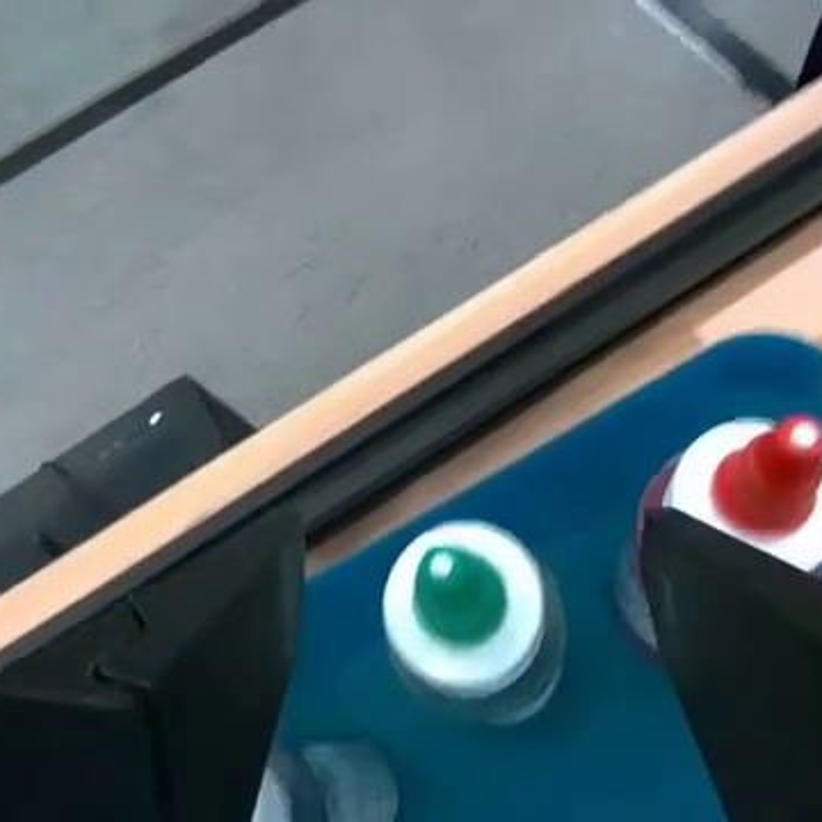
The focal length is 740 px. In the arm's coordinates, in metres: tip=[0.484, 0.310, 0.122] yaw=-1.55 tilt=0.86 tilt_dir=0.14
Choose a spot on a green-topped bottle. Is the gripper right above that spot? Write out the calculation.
Green-topped bottle: pixel (462, 599)
Where the gripper would land: (481, 556)
Gap right in the image ≈ -0.003 m
Gap up in the image ≈ -0.007 m
Image right, in the arm's axes = (cos(yaw), sin(yaw)) = (cos(-1.55), sin(-1.55)) = (0.021, -1.000)
Image up, in the arm's axes = (-sin(yaw), cos(yaw)) = (1.000, 0.021)
Move = gap right × image right + gap up × image up = -0.003 × (0.021, -1.000) + (-0.007) × (1.000, 0.021) = (-0.007, 0.003) m
New position = tip + move = (0.484, 0.310) + (-0.007, 0.003) = (0.477, 0.313) m
Length of the move = √((-0.007)² + 0.003²) = 0.008 m
Lined up (within 0.02 m)? 0.008 < 0.02, so yes
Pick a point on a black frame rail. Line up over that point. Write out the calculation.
Black frame rail: pixel (587, 320)
Where the gripper would land: (481, 556)
Gap right in the image ≈ 0.032 m
Gap up in the image ≈ 0.098 m
Image right, in the arm's axes = (cos(yaw), sin(yaw)) = (cos(-1.55), sin(-1.55)) = (0.021, -1.000)
Image up, in the arm's axes = (-sin(yaw), cos(yaw)) = (1.000, 0.021)
Move = gap right × image right + gap up × image up = 0.032 × (0.021, -1.000) + 0.098 × (1.000, 0.021) = (0.099, -0.030) m
New position = tip + move = (0.484, 0.310) + (0.099, -0.030) = (0.583, 0.280) m
Length of the move = √(0.099² + (-0.030)²) = 0.103 m
Lined up to begin with (within 0.02 m)? 0.103 ≥ 0.02, so no
